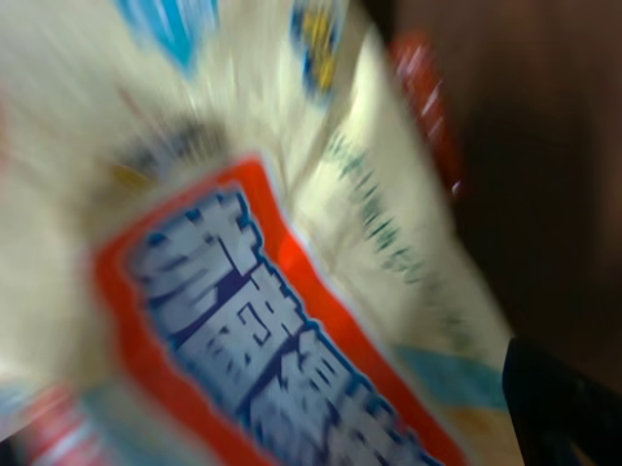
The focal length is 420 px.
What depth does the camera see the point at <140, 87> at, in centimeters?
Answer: 12.7 centimeters
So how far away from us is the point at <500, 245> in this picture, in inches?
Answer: 5.6 inches
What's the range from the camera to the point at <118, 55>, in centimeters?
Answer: 12.5 centimeters
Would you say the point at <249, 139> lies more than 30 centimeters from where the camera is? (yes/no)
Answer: No
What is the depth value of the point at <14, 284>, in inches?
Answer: 4.8 inches
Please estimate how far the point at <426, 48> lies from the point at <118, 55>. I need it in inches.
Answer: 3.8 inches
